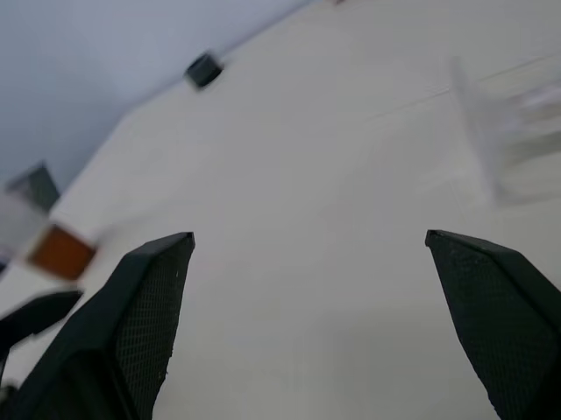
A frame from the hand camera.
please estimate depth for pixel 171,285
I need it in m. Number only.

0.083

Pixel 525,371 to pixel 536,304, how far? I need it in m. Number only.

0.013

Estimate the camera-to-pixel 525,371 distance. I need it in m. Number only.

0.063

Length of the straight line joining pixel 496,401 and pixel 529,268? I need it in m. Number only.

0.029

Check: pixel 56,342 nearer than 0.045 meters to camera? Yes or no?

no

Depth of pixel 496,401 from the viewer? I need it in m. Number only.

0.071

